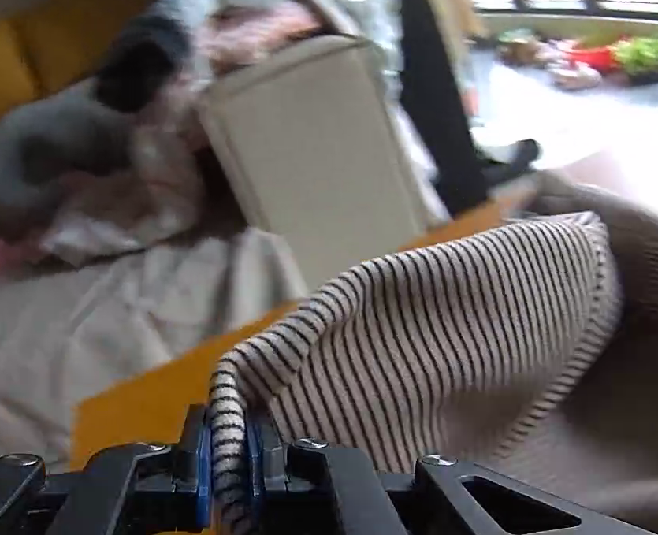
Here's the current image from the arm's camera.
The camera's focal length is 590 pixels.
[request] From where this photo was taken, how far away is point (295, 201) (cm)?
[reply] 78.5 cm
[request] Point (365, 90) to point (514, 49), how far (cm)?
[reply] 258.3 cm
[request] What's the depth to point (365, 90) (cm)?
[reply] 75.7 cm
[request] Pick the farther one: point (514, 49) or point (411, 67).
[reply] point (514, 49)
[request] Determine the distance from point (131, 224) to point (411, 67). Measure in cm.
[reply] 75.9 cm
